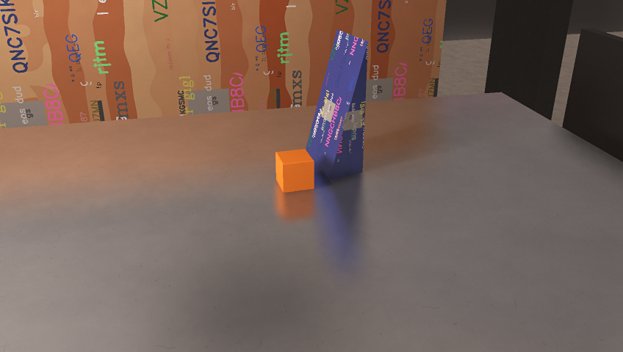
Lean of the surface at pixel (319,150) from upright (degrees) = 16
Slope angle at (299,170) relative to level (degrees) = 90
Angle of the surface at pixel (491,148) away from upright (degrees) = 90
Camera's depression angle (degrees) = 25
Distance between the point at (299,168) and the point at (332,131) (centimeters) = 7
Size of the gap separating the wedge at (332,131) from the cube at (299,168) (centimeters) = 2
